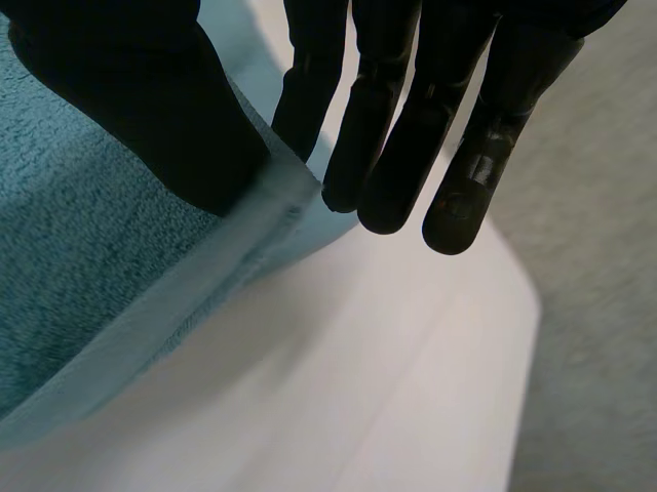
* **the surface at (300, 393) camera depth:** 22.3 centimeters
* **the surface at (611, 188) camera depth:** 49.1 centimeters
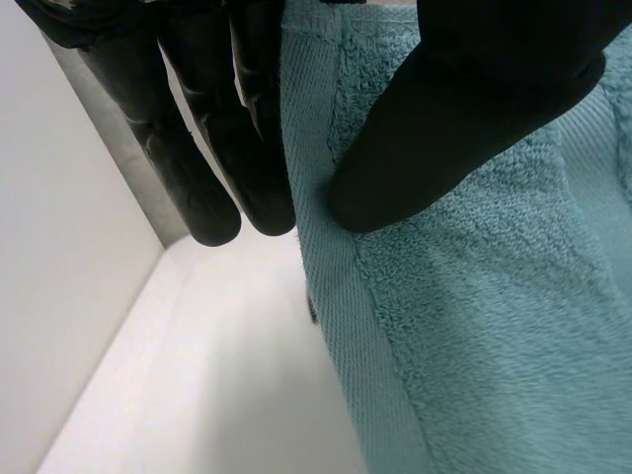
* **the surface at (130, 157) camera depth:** 56.2 centimeters
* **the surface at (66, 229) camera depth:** 37.5 centimeters
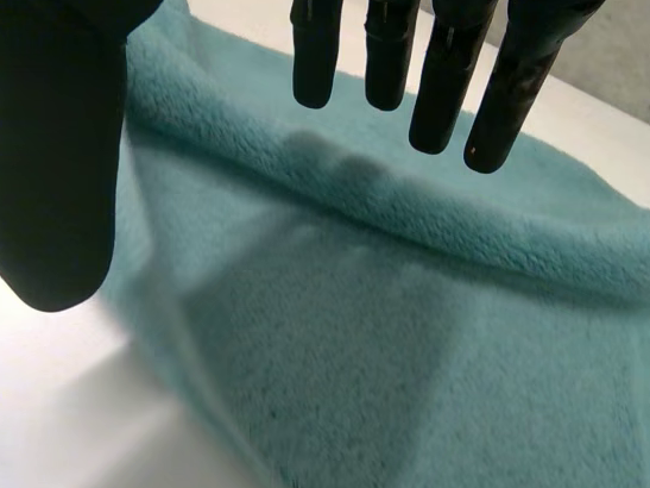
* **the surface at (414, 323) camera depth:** 24.9 centimeters
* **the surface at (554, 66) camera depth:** 64.8 centimeters
